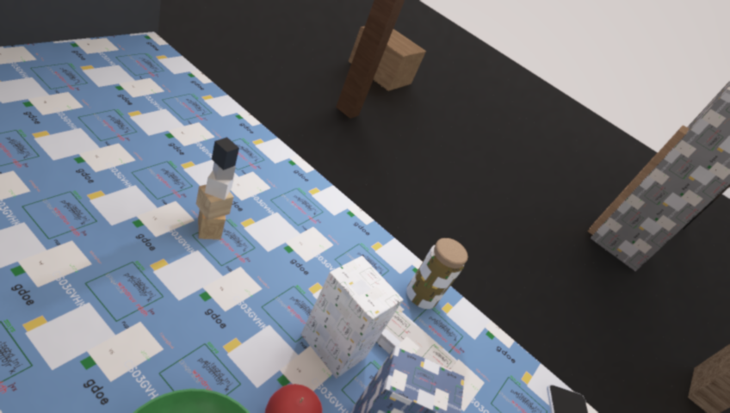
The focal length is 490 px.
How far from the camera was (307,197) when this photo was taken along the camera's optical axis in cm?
102.7

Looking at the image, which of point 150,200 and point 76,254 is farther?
point 150,200

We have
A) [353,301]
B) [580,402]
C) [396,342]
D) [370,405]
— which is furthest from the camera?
[580,402]

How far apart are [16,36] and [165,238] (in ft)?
2.046

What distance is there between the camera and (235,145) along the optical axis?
2.501 ft

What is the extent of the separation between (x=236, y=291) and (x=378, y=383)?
11.77 inches

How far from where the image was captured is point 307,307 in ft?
2.706

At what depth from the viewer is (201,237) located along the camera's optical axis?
851mm

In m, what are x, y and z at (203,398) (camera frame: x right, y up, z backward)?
(-0.203, -0.243, -0.622)

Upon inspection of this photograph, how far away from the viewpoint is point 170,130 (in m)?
1.033

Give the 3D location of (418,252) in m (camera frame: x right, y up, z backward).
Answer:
(0.263, -0.225, -2.415)

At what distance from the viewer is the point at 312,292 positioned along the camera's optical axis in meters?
0.851

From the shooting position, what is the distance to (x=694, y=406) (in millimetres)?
2294

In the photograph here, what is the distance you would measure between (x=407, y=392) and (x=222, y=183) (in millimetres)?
431

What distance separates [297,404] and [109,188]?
517 millimetres

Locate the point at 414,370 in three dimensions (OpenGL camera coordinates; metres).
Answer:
(0.061, -0.201, -0.604)

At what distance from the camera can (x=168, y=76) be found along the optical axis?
1.172 m

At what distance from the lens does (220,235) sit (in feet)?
2.816

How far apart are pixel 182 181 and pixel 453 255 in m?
0.521

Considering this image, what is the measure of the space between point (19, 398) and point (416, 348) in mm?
542

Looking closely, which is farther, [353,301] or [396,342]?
[396,342]

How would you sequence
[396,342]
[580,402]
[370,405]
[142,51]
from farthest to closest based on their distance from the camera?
[142,51]
[580,402]
[396,342]
[370,405]
